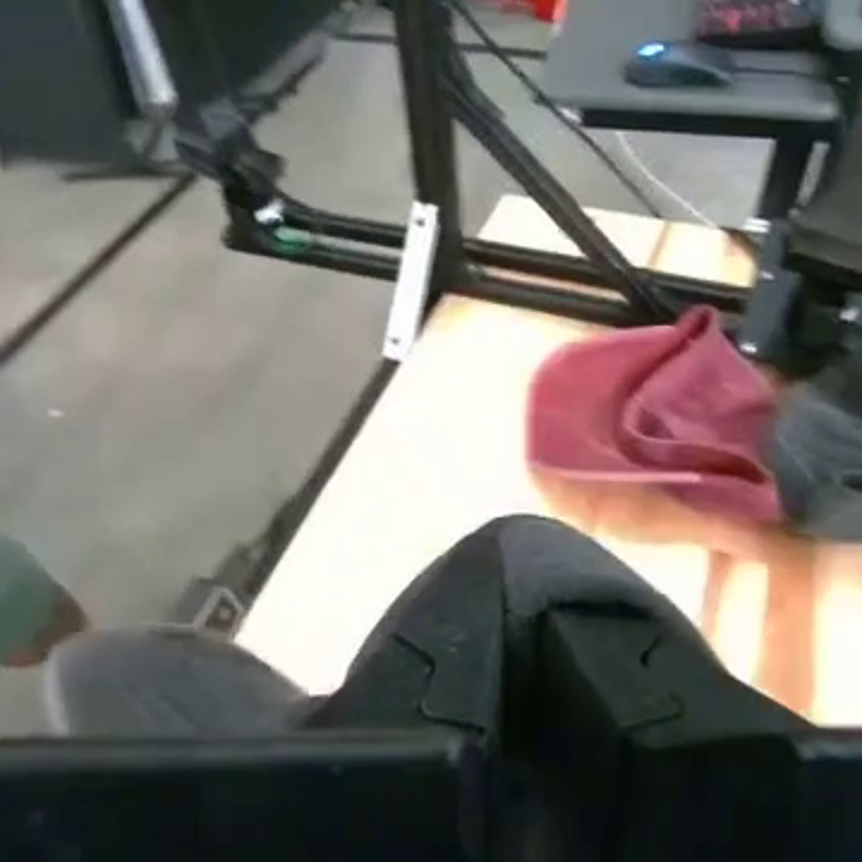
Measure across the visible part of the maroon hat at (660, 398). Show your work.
Actual size ≈ 19.9 cm
Opposite edges: (539, 372), (771, 422)
Size in the image = √((771 − 539)² + (422 − 372)²) = 237 px
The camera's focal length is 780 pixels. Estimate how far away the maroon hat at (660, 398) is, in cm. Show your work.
Distance from the camera = focal length × actual size ÷ size in the image = 780 × 19.9 ÷ 237 = 65.5 cm
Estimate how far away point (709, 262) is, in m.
0.83
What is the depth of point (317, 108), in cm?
299.6
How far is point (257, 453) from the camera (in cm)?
183.8
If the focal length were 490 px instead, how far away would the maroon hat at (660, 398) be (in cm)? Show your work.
Distance from the camera = focal length × actual size ÷ size in the image = 490 × 19.9 ÷ 237 = 41.1 cm
